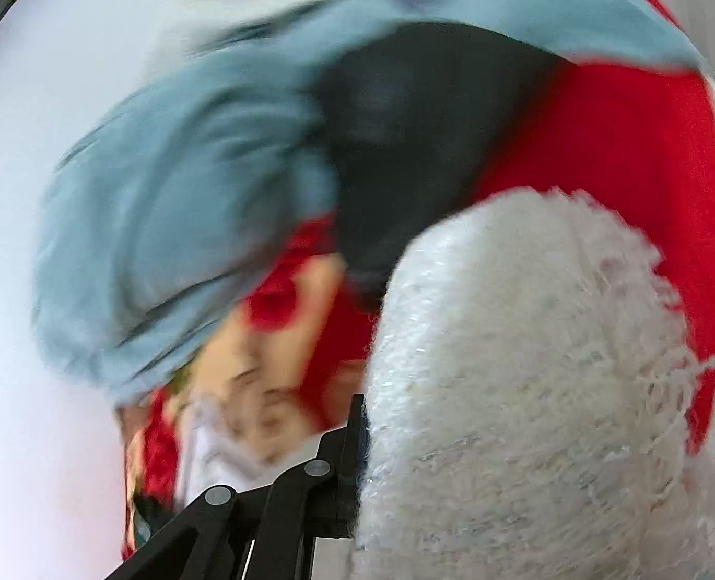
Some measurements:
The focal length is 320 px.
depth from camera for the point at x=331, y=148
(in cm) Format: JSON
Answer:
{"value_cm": 22.1}
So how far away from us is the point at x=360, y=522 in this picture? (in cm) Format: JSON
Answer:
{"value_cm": 6.2}
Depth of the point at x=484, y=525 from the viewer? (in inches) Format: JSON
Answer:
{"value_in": 1.9}
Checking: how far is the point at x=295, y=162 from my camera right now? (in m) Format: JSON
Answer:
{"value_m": 0.235}
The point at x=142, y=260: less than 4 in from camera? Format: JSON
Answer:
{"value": false}
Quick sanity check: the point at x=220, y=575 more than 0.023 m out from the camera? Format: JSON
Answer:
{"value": true}
